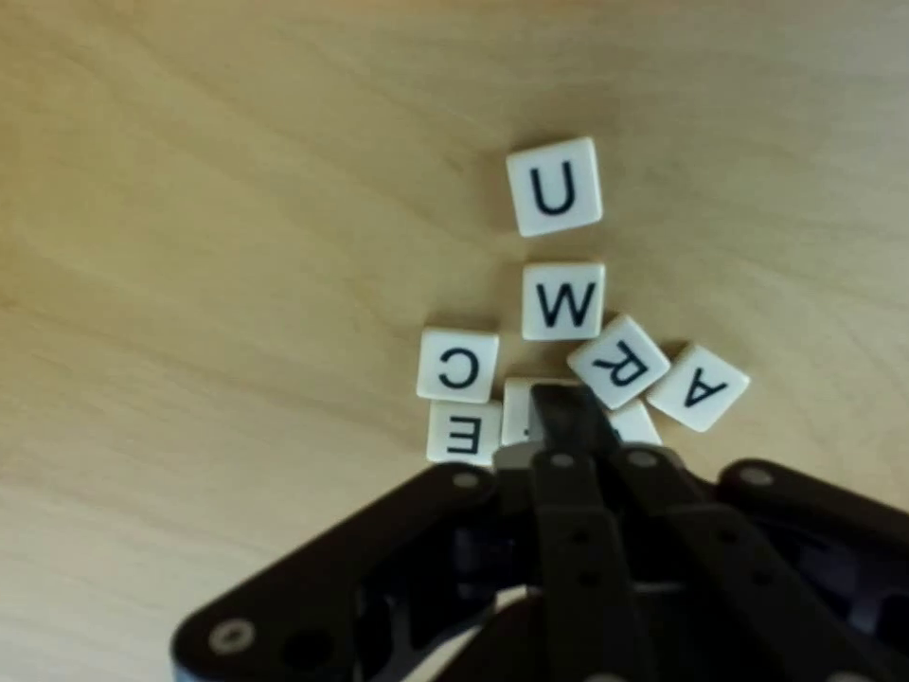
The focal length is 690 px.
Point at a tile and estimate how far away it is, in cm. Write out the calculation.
Location: (552, 171)
Edges: (513, 195), (599, 178)
Size in pixels = √((599 − 513)² + (195 − 178)²) = 88 px
Real size ≈ 1.9 cm
Depth = focal length × real size / size in pixels = 690 × 1.9 / 88 = 14.9 cm
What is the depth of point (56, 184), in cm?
15.6
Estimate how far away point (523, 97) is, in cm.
14.7
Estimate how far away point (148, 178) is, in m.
0.155
